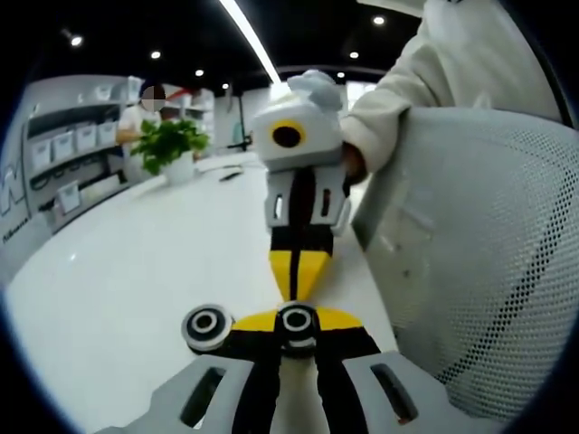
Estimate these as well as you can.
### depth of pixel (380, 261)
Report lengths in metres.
0.238 metres

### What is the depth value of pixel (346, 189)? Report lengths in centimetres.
16.3 centimetres

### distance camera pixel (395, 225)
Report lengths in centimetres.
22.4 centimetres

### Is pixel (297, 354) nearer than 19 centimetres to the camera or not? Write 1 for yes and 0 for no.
1

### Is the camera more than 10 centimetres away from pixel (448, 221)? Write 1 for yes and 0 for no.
1

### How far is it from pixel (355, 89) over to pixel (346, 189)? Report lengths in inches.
214.7 inches

